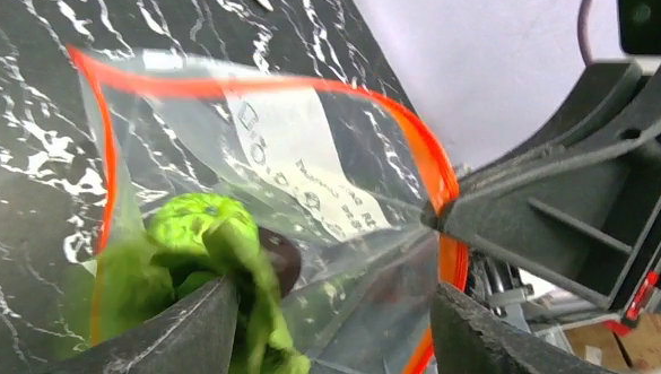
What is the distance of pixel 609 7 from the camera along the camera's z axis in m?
0.607

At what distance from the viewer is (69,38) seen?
400 mm

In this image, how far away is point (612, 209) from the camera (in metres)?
0.192

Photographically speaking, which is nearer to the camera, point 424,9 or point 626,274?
point 626,274

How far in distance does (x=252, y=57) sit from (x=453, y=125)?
0.368 metres

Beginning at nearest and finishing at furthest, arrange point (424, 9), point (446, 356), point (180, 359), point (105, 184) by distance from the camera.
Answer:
point (180, 359) → point (446, 356) → point (105, 184) → point (424, 9)

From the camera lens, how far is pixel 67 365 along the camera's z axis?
0.078 meters

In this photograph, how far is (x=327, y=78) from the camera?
62.6 centimetres

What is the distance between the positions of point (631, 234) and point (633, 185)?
0.020 meters

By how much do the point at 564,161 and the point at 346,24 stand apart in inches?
22.23

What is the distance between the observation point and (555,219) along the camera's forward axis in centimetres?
18.1

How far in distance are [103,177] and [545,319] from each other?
0.734 metres

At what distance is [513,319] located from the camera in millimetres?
786

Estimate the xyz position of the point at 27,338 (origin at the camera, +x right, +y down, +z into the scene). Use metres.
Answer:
(-0.198, 0.099, 0.312)

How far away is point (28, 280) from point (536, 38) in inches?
25.25

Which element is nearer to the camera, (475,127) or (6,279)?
(6,279)

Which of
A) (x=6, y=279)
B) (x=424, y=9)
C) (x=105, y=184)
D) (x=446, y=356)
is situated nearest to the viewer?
(x=446, y=356)

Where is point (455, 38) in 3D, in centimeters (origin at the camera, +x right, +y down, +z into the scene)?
(18.1, -21.2, 71.6)

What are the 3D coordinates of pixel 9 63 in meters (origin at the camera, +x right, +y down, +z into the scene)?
(-0.232, -0.089, 0.360)

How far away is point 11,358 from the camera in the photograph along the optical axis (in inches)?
11.90

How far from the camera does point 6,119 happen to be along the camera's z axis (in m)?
0.346

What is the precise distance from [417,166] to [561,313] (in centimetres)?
75.1

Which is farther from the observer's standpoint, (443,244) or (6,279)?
(6,279)
